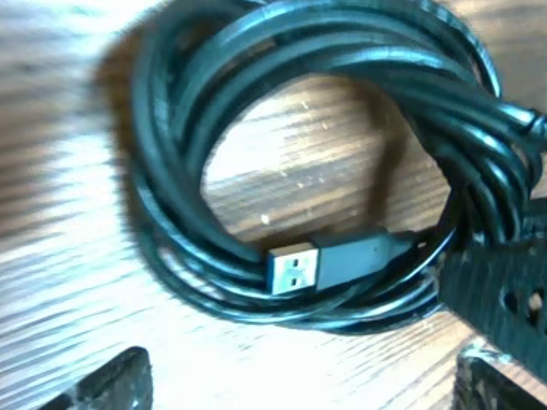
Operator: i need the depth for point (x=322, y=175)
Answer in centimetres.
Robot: I'd estimate 15.2 cm.
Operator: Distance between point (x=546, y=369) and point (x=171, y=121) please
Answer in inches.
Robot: Around 4.2 in.
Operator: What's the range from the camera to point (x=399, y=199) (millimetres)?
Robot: Point (x=399, y=199) sits about 168 mm away.
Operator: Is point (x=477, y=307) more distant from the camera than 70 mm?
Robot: Yep
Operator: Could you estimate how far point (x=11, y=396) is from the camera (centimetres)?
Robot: It's 12.7 cm away.
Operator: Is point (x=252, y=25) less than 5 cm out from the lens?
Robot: Nope
